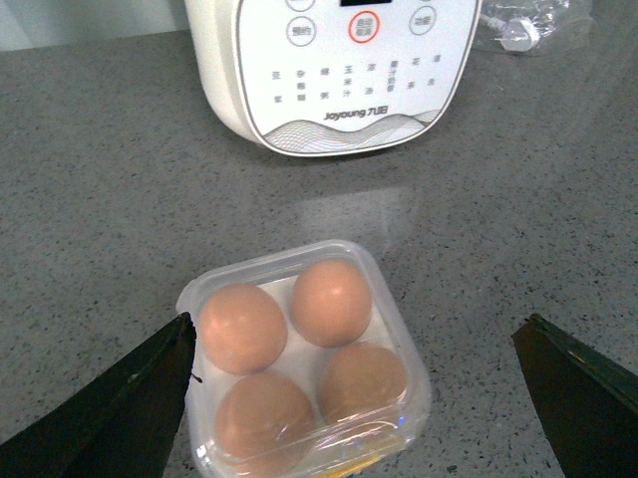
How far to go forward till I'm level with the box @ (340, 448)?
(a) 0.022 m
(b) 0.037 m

a

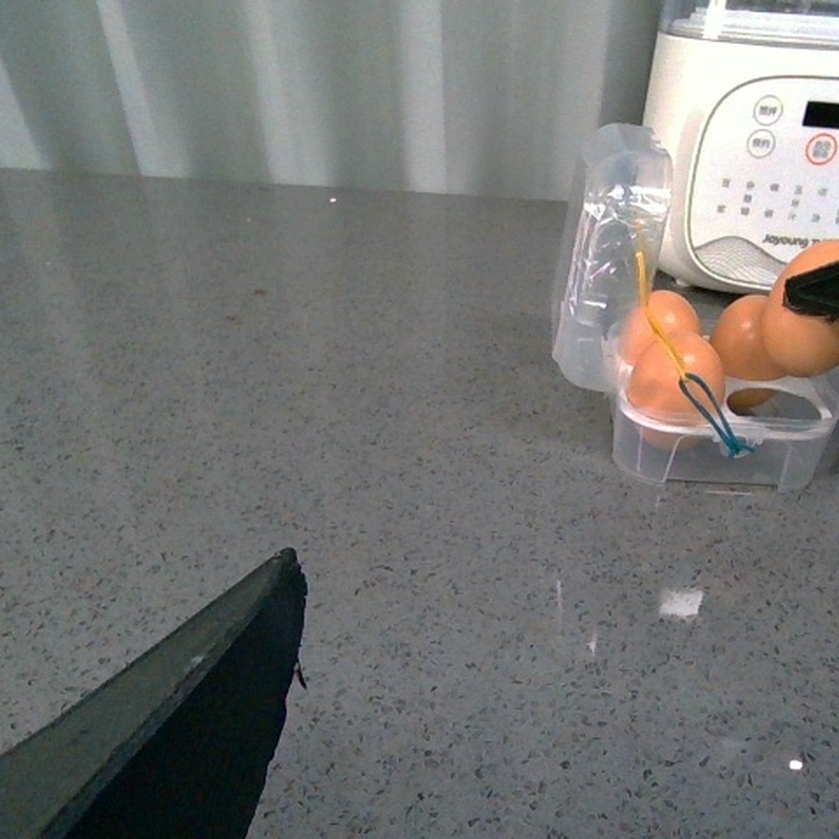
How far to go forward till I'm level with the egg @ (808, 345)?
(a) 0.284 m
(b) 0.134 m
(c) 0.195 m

c

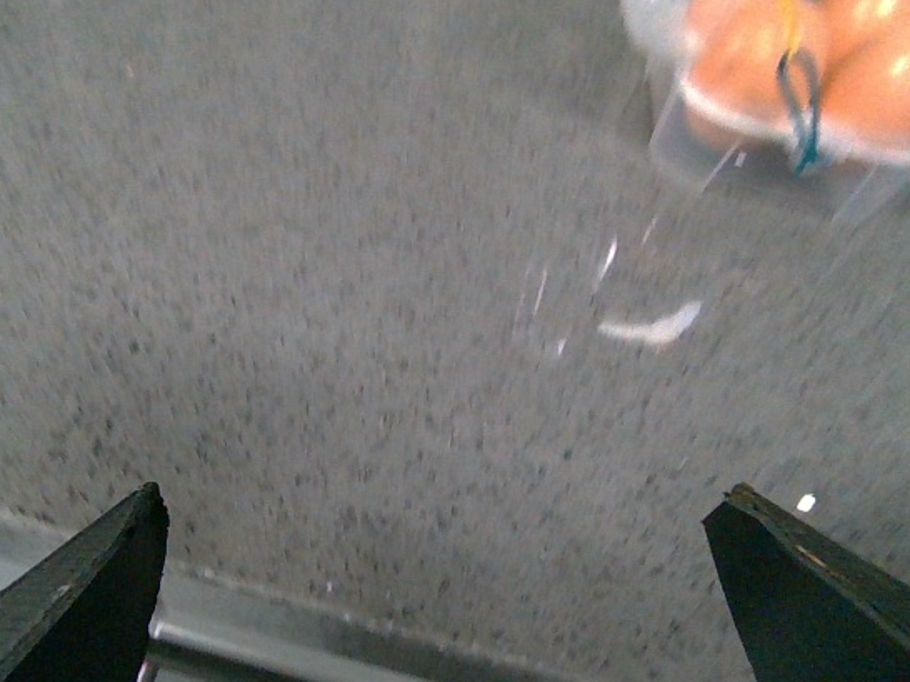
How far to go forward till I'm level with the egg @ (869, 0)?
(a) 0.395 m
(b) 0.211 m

b

